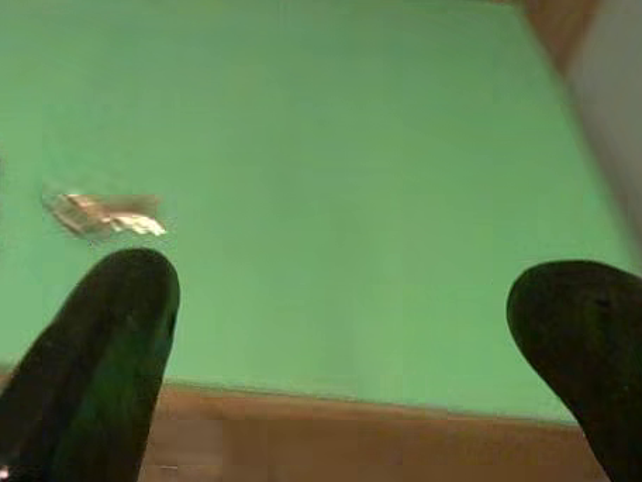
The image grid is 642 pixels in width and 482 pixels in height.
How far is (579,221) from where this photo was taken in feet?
1.129

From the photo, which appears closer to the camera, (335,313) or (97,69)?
(335,313)

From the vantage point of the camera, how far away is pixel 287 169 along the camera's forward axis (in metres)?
0.345

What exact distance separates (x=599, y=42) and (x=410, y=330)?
27.3 cm

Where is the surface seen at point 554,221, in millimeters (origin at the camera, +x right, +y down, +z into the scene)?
(136, -11, 341)

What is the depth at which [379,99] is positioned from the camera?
41.4cm

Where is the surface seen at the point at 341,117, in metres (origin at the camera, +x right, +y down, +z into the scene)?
(0.013, -0.084, 0.392)

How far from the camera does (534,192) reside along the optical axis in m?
0.358

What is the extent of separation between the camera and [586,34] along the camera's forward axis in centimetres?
42.6

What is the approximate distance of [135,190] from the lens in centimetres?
31.7

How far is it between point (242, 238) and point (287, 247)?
2.4 centimetres

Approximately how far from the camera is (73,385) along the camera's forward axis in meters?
0.063

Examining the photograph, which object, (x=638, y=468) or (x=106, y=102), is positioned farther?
(x=106, y=102)

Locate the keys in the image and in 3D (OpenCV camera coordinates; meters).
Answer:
(106, 212), at (-0.114, -0.015, 0.301)

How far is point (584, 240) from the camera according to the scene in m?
0.333

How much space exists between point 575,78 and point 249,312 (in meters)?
0.317

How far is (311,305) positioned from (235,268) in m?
0.043
